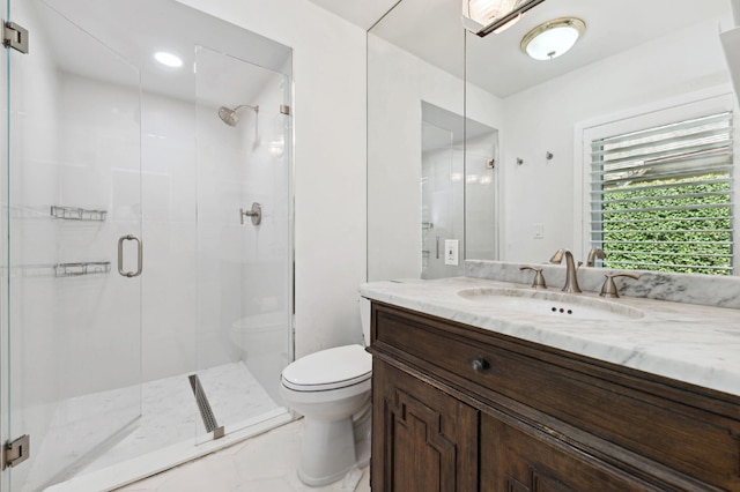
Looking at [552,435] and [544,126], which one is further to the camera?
[544,126]

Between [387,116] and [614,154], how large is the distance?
1.31 metres

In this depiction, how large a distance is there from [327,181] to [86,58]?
1475mm

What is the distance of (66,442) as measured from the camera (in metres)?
1.45

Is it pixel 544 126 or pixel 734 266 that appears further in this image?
pixel 544 126

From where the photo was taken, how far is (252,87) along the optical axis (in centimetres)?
201

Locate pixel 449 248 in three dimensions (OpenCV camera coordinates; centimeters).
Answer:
(44, 2, 172)

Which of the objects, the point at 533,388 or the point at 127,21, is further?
the point at 127,21

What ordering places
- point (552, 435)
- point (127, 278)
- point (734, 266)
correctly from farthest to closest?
point (127, 278)
point (734, 266)
point (552, 435)

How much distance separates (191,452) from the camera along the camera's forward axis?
4.80 feet

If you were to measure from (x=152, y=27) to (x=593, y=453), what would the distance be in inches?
97.1

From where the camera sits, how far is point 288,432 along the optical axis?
1652 millimetres

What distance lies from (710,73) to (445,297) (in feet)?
3.29

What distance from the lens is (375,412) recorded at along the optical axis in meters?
1.07

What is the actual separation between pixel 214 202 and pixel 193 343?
1.14 metres

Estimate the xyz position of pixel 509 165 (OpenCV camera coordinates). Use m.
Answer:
(0.64, -0.37, 1.42)

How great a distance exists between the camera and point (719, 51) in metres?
0.88

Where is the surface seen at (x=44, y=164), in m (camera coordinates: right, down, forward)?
(-1.55, -0.39, 1.47)

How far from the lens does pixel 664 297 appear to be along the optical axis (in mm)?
948

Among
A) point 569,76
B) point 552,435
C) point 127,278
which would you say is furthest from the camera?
point 127,278

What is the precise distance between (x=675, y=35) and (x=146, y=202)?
295cm

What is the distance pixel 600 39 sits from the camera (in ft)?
3.59

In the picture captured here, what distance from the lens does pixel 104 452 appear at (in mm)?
1490
